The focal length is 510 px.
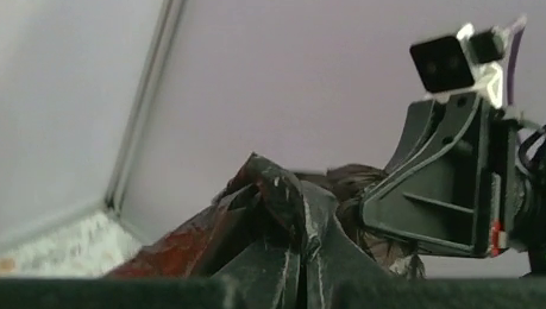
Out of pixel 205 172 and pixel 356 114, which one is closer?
pixel 356 114

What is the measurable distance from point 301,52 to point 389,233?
23.36 inches

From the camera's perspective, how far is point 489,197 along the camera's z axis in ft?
0.956

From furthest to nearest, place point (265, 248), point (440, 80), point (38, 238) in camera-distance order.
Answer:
point (38, 238) > point (440, 80) > point (265, 248)

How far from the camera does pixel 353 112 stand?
0.800m

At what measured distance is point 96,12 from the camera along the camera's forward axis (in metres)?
0.795

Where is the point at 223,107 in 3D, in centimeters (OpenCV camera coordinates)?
(-8.7, -8.4, 92.1)

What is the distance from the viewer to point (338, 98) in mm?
807

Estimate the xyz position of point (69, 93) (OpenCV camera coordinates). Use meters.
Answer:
(-0.324, -0.099, 0.843)

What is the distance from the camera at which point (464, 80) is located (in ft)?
1.127

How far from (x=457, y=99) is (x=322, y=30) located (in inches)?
19.80

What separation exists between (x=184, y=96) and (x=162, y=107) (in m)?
0.059

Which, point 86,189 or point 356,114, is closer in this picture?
point 356,114

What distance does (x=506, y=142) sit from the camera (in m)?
0.308

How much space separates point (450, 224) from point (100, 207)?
0.902 metres

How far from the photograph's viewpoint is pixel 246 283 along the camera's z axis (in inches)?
3.28

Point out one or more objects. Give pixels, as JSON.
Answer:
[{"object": "film", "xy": [284, 225]}]

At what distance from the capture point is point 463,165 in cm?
30.3
